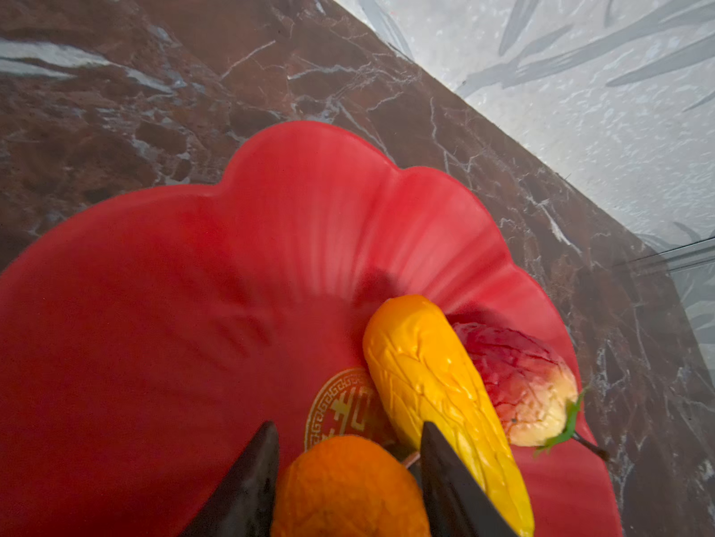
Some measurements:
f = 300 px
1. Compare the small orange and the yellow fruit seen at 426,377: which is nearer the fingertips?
the small orange
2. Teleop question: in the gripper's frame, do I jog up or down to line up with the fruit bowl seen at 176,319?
up
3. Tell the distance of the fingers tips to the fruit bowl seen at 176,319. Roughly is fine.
approx. 65 millimetres
